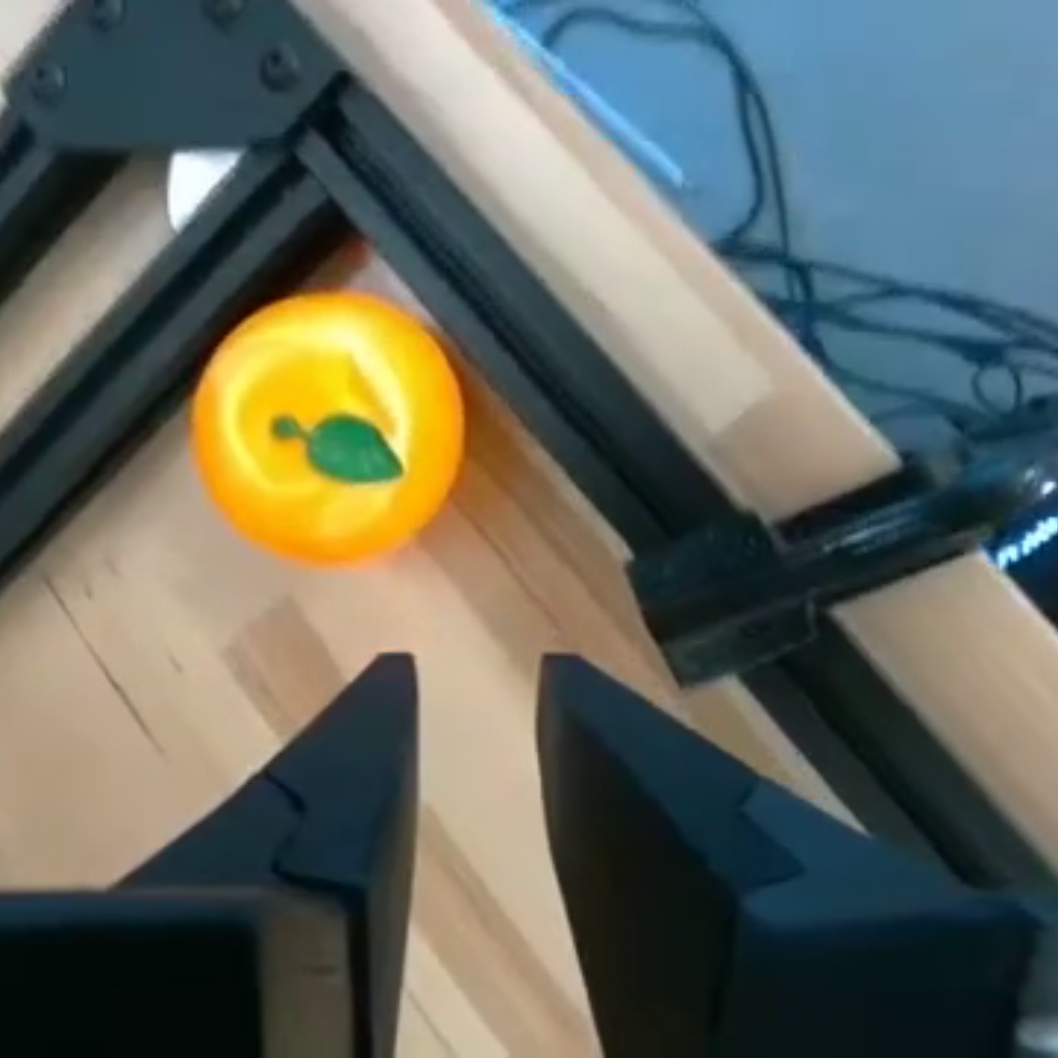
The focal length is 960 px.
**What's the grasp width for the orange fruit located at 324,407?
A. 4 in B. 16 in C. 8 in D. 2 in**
D

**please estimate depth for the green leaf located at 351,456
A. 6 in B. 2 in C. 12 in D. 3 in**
A

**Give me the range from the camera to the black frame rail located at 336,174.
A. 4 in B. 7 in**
B

